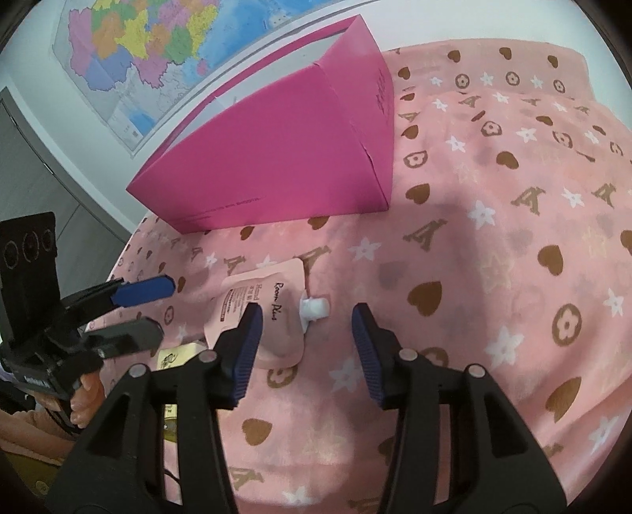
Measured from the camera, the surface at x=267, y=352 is 120 mm away.
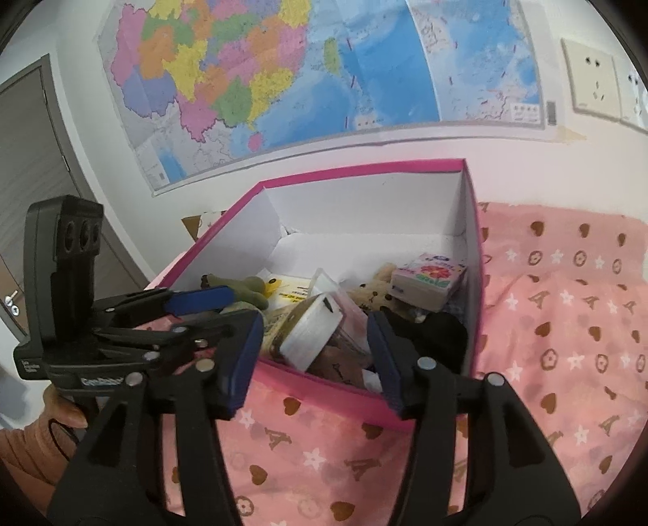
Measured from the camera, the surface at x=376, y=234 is 308 mm away.
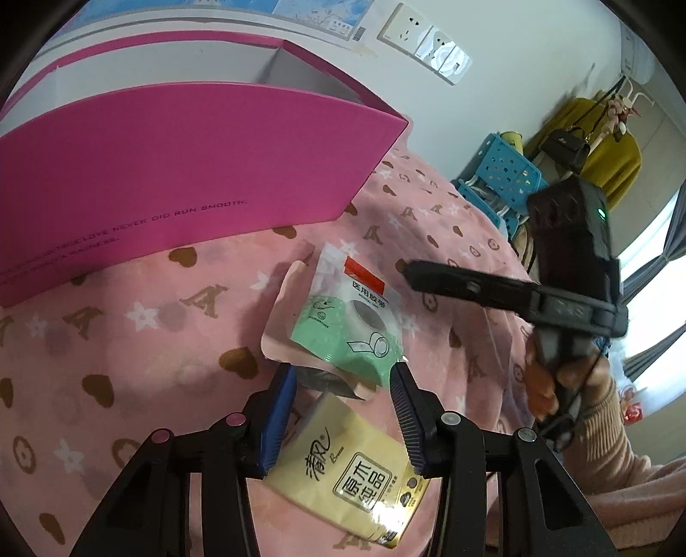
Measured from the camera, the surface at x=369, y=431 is 103 mm away.
